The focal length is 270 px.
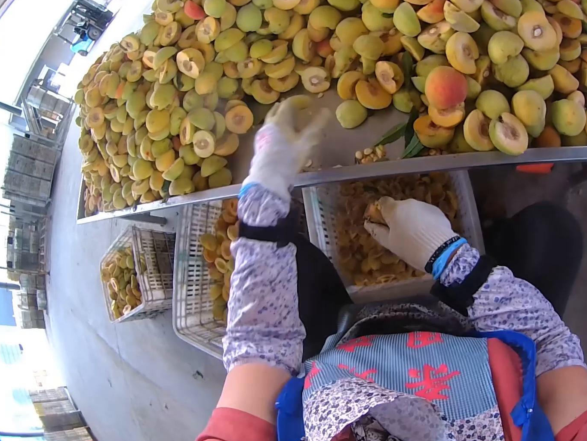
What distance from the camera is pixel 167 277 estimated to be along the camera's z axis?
3.456 ft

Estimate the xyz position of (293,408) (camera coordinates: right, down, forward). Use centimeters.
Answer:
(-0.7, 17.7, 20.4)

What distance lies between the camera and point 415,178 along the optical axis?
645 millimetres

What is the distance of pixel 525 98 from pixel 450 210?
0.40 metres

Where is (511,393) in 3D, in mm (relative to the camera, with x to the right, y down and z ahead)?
(171, 149, 126)

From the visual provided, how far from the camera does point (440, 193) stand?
601 millimetres

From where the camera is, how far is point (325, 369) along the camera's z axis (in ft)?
0.80

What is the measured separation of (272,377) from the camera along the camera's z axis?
26.1 centimetres

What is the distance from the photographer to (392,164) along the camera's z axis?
358mm

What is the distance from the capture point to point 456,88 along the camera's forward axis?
0.28 metres

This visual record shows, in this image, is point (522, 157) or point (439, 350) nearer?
point (439, 350)

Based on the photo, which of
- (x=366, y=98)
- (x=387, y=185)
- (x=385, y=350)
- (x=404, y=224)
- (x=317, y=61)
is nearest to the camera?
(x=385, y=350)

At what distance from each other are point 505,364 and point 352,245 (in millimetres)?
530

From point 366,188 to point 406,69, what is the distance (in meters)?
0.39

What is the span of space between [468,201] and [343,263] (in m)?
0.34

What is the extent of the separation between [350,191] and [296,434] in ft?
2.24

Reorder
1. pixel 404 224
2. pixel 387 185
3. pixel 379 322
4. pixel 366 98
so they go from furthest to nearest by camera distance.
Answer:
pixel 387 185 > pixel 366 98 > pixel 379 322 > pixel 404 224

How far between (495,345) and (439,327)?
142 millimetres

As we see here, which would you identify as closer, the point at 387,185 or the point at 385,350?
the point at 385,350

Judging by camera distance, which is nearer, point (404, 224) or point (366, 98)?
point (404, 224)

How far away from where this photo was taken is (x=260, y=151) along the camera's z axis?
1.083ft

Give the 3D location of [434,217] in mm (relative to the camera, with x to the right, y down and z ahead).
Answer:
(185, -4, 315)

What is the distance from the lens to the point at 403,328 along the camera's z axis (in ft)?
1.14
